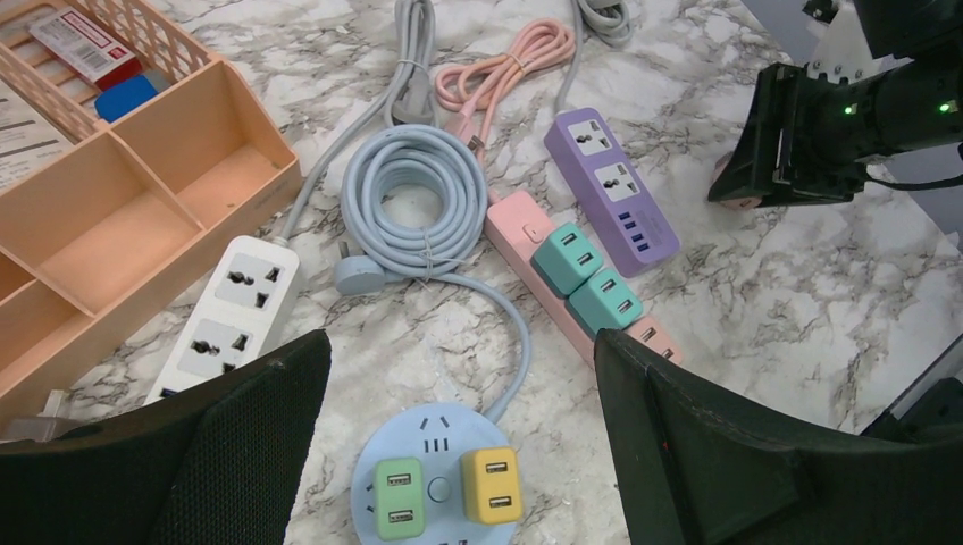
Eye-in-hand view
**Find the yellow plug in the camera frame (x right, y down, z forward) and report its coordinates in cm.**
(0.2, 10.5, 27.6)

